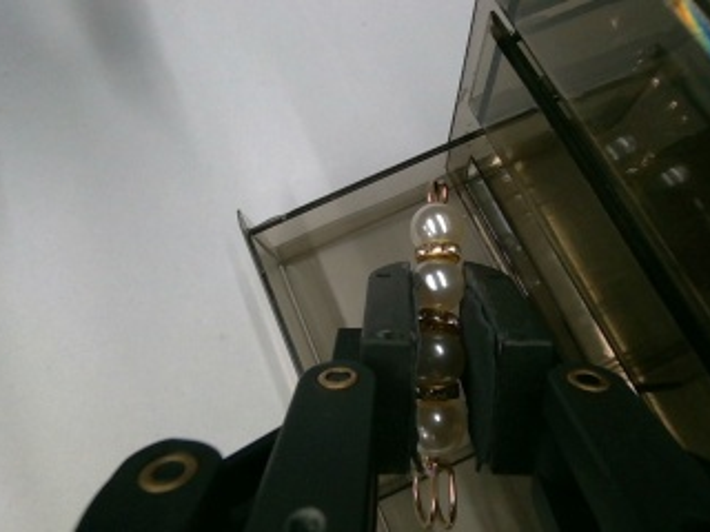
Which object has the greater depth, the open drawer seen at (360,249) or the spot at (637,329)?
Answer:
That's the open drawer seen at (360,249).
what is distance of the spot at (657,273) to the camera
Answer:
I'd say 7.6 cm.
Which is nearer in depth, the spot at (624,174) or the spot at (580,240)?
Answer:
The nearer one is the spot at (624,174).
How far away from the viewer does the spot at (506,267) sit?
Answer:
14.5 cm from the camera.
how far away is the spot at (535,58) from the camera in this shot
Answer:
That's 8.8 cm.
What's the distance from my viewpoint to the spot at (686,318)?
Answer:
It's 7.3 cm away.
